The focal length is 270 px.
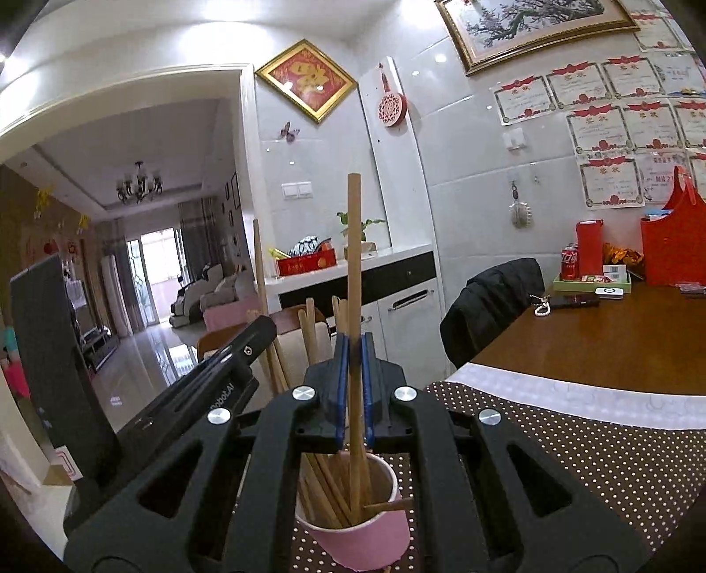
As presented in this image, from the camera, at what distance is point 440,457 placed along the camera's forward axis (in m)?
0.053

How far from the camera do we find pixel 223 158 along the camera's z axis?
3.413 m

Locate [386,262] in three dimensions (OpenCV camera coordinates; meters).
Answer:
(0.152, -0.044, 1.255)

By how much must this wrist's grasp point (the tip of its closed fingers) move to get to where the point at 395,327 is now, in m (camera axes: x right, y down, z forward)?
(0.198, 0.229, 1.156)

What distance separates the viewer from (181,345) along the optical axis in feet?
11.006

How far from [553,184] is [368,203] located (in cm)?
104.9

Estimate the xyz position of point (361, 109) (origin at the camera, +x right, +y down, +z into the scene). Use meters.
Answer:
(0.048, -1.068, 1.565)

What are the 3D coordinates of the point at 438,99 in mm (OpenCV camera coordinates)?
(439, -900, 1160)

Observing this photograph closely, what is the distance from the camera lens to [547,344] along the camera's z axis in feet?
1.430

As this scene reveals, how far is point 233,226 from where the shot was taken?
426.7 centimetres

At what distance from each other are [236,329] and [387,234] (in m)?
1.140

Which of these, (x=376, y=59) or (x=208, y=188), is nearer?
(x=376, y=59)

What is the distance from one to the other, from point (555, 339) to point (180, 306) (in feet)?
16.858

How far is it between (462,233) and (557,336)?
91.1 cm

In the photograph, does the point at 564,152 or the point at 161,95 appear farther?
the point at 161,95

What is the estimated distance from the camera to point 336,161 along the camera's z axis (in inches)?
57.98

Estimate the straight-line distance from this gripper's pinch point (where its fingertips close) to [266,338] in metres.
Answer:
0.069

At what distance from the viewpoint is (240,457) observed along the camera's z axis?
0.063 m

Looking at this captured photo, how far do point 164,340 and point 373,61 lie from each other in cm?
464.5

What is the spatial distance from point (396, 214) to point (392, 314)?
2.109 ft

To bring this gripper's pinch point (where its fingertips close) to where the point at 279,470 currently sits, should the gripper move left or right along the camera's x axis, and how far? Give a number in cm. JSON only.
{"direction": "left", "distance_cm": 1.9}

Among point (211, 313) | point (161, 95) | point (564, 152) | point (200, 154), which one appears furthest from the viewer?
point (200, 154)

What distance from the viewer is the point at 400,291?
4.275ft

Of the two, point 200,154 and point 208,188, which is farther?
point 208,188

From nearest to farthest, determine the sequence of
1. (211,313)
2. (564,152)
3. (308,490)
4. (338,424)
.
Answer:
(338,424) < (308,490) < (564,152) < (211,313)

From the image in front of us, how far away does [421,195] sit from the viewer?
1429mm

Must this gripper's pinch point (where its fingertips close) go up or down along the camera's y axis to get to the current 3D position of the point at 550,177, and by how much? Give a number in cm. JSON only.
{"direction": "up", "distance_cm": 41.8}
